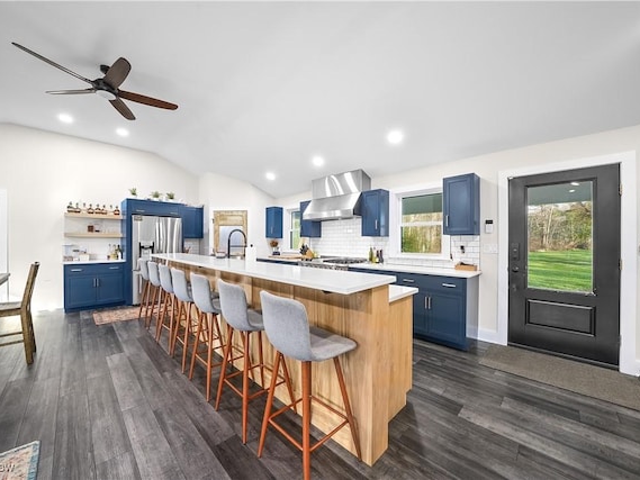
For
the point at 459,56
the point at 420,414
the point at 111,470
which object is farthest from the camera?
the point at 459,56

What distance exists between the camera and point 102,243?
5.30m

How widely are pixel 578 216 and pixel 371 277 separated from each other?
2711 millimetres

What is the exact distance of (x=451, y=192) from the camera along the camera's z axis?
346cm

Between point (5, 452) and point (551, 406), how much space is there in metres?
3.66

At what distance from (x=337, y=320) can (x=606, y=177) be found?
3.08 m

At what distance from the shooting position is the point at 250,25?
231 centimetres

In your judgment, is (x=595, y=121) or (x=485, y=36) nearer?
(x=485, y=36)

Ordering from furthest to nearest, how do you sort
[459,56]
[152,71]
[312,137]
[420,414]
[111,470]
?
[312,137], [152,71], [459,56], [420,414], [111,470]

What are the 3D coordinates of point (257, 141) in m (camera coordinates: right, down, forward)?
(-1.06, -1.66, 4.39)

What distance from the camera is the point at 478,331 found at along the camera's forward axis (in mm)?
3395

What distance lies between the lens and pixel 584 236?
9.27 ft

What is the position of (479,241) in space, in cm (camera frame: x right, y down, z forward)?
(205, 1, 345)

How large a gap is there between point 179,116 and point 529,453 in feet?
17.5

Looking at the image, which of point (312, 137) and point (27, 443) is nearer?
point (27, 443)

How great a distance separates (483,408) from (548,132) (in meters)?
2.81

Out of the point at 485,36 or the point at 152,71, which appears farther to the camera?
the point at 152,71

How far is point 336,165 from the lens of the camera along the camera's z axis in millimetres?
4492

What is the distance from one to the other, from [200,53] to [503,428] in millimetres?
4095

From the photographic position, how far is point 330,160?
4382 millimetres

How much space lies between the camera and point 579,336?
9.18 feet

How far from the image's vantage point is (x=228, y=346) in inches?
78.8

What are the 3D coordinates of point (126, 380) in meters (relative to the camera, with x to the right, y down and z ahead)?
(-1.73, 1.26, 2.30)
